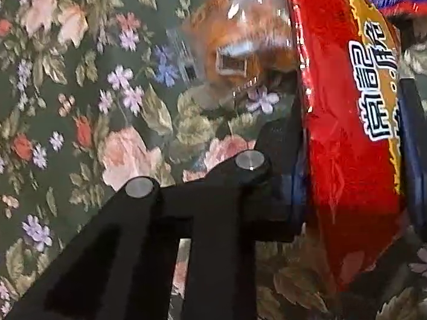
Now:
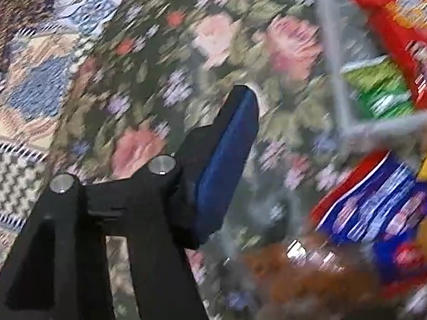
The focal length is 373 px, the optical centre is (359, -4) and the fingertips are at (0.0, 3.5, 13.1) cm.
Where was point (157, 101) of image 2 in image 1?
out of view
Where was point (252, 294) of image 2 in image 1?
[185, 69]
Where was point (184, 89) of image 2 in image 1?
out of view
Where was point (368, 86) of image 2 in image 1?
out of view
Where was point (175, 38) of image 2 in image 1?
out of view
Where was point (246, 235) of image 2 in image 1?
[188, 8]
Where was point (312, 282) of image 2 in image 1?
[251, 19]
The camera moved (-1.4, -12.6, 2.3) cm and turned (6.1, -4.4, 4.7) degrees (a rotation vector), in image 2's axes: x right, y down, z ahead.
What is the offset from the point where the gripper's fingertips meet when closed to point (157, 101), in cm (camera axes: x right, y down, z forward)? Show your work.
Match in image 1: out of view, so can't triangulate
Depth by eye: about 25.8 cm
Right of the camera: about -16.2 cm
Down from the camera: about 8.4 cm
Offset = (right, down, depth) - fingertips = (-16.2, 8.4, 25.8) - (0.0, 3.5, 13.1) = (-16.2, 4.9, 12.7) cm
Between the fingers? no
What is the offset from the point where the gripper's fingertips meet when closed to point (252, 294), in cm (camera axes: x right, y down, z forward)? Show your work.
Match in image 1: (185, 69)
Lens distortion: too large to triangulate
Depth by eye: about 18.1 cm
Right of the camera: about -7.2 cm
Down from the camera: about 19.9 cm
Offset = (right, down, depth) - fingertips = (-7.2, 19.9, 18.1) - (0.0, 3.5, 13.1) = (-7.2, 16.4, 5.0) cm
Between the fingers? no
